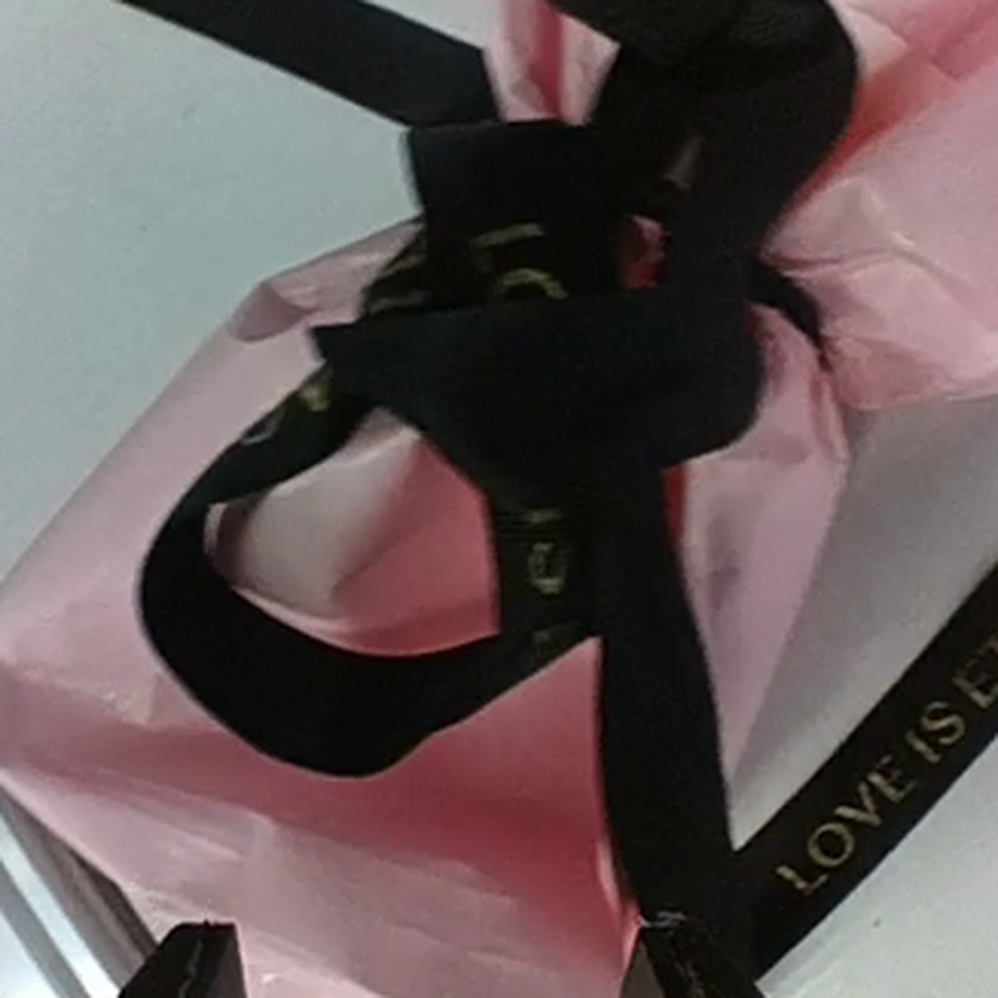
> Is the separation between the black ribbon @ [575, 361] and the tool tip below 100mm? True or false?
true
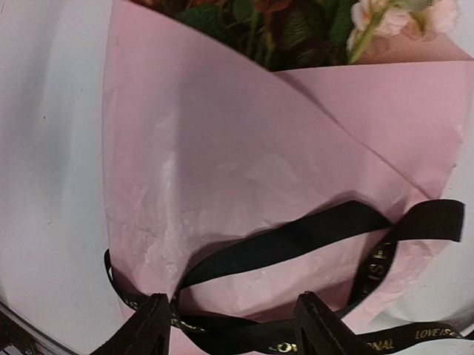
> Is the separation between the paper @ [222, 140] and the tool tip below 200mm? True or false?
true
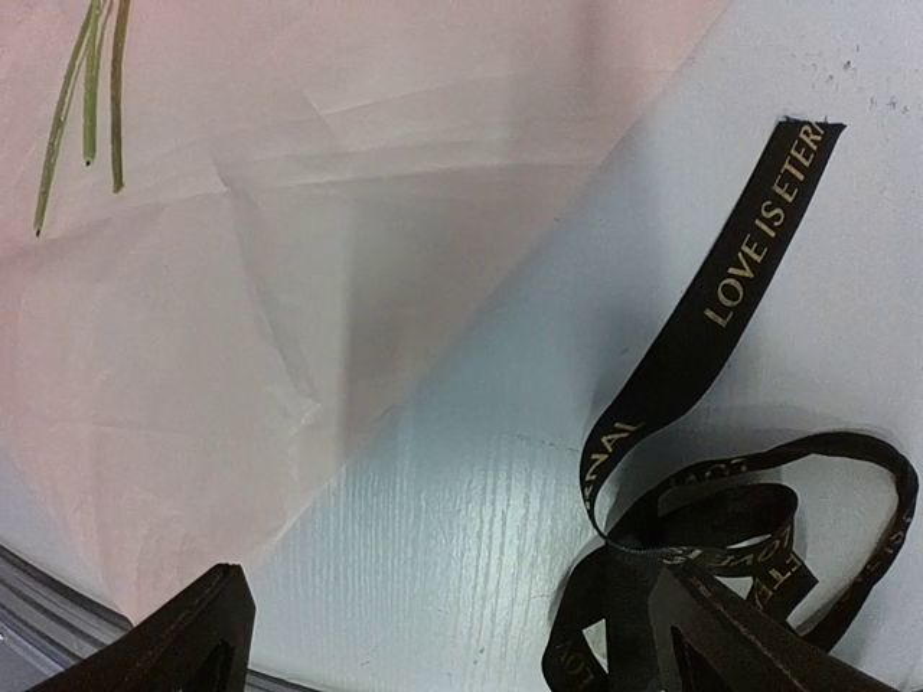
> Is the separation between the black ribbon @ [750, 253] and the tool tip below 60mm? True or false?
false
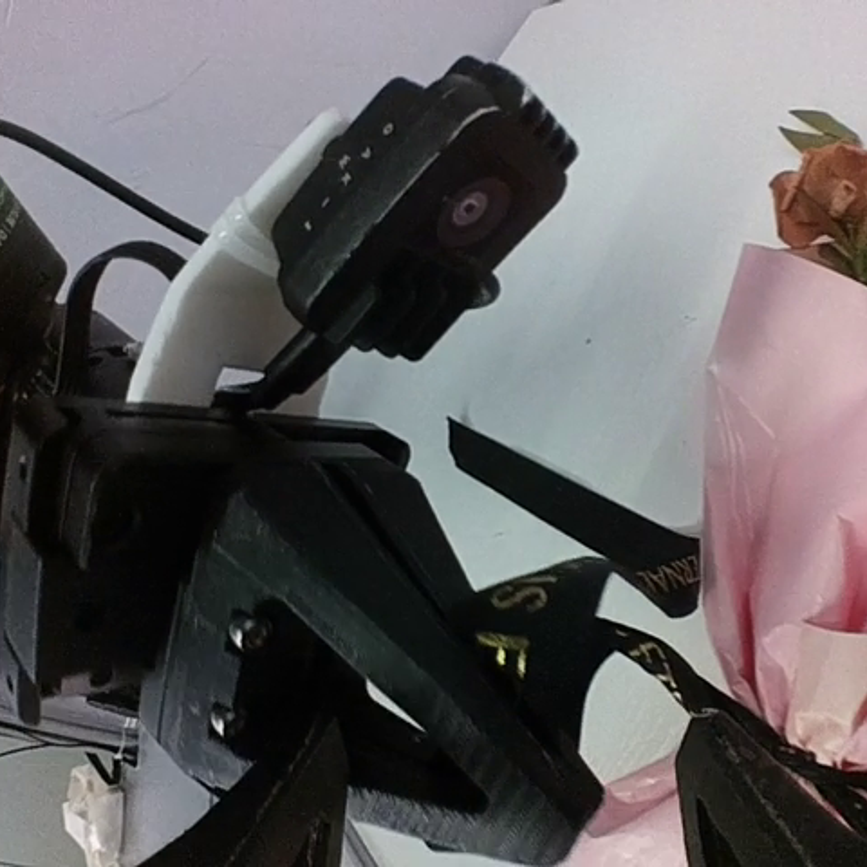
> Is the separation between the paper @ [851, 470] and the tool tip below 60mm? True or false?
false
